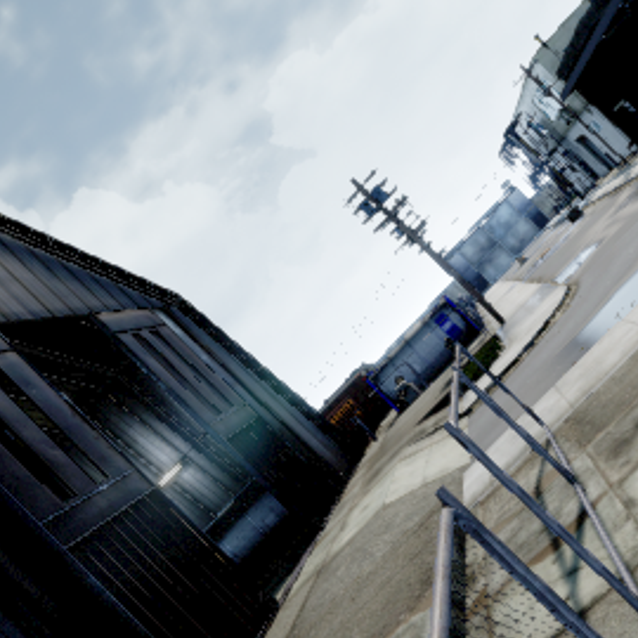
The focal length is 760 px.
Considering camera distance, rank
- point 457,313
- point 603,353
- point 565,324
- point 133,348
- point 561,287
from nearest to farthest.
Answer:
point 603,353
point 565,324
point 133,348
point 561,287
point 457,313

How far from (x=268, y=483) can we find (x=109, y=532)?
8642 millimetres

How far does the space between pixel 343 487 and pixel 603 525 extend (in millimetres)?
22323

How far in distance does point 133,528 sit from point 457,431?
1318 cm

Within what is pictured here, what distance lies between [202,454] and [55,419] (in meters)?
17.2

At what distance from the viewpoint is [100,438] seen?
19167 mm

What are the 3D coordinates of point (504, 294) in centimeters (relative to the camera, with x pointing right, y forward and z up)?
(1278, 5223, 150)

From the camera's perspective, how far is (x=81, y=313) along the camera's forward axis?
82.6ft

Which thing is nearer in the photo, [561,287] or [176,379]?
[176,379]

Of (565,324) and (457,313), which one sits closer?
(565,324)

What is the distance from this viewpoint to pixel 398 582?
10855mm

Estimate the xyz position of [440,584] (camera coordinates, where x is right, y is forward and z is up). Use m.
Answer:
(0.45, 2.74, -0.99)

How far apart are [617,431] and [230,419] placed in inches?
719

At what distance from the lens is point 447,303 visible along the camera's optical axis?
144 ft

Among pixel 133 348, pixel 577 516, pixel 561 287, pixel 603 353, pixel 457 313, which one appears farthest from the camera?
pixel 457 313

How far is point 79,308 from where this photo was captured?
998 inches

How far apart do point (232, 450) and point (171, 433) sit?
11.1m

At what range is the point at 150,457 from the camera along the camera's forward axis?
35.2m

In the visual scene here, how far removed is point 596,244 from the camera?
31618 mm

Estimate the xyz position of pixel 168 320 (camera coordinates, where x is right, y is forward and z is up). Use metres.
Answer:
(-6.13, 30.98, -0.17)

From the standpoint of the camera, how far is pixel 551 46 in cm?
5444

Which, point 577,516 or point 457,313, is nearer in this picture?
point 577,516

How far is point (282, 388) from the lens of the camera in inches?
1353
